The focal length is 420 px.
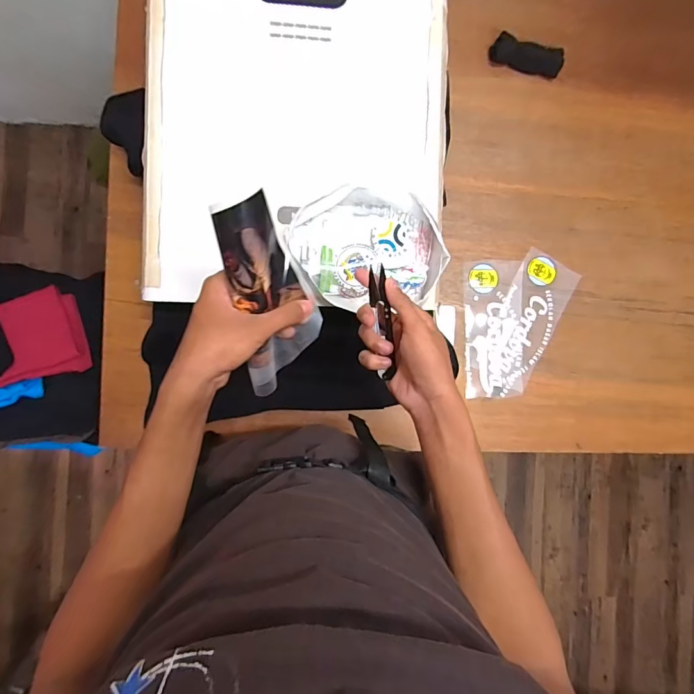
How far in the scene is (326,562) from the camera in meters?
0.281

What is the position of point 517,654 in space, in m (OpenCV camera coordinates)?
(0.150, 0.269, 0.366)

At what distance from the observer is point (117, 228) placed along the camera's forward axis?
701mm

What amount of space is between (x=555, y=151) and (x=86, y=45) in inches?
77.57

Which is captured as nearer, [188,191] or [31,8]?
[188,191]

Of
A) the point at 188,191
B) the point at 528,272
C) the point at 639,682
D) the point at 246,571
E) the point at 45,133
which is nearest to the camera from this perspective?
the point at 246,571

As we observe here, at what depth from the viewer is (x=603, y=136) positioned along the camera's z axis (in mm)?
794

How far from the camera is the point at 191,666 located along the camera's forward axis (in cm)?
19.4

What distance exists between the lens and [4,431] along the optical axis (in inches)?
34.06

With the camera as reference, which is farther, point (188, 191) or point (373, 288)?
point (188, 191)

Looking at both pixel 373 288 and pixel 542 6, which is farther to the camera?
pixel 542 6

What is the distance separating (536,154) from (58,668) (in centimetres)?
94.0

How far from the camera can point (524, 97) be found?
0.768 meters

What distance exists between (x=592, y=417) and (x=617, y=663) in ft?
4.898

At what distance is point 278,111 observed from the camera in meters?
0.576

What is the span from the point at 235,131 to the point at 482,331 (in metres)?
0.515

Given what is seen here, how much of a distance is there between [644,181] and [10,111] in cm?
226.6

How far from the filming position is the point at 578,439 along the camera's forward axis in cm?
77.7

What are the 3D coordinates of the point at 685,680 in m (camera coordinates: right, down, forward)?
(1.345, 1.325, 1.664)

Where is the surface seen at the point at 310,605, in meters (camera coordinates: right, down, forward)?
(-0.022, 0.152, 0.247)

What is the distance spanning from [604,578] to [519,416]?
134.3cm

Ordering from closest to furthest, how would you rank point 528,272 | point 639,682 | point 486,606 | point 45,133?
point 486,606, point 528,272, point 45,133, point 639,682

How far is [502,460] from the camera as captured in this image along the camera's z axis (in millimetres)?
1567
